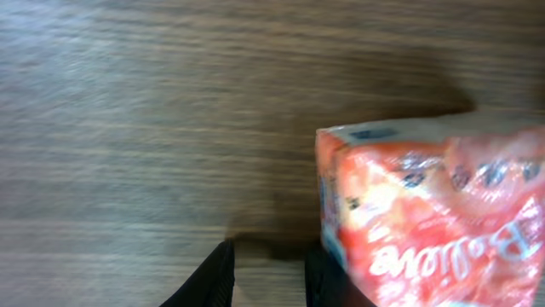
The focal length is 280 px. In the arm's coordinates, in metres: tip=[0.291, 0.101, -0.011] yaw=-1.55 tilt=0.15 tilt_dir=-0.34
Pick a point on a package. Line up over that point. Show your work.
Package: pixel (432, 182)
Going straight down, the gripper lands at: (269, 250)
Error right in the image: about 0.035 m
Error up in the image: about 0.036 m
Image right, in the arm's axes = (cos(yaw), sin(yaw)) = (cos(-1.55), sin(-1.55)) = (0.021, -1.000)
Image up, in the arm's axes = (-sin(yaw), cos(yaw)) = (1.000, 0.021)
Move = error right * image right + error up * image up = 0.035 * (0.021, -1.000) + 0.036 * (1.000, 0.021) = (0.037, -0.034) m
Target = tip + move = (0.291, 0.101) + (0.037, -0.034) = (0.328, 0.067) m
Distance to move = sqrt(0.037^2 + (-0.034)^2) = 0.050 m
Already lined up (within 0.02 m)? 0.050 >= 0.02, so no
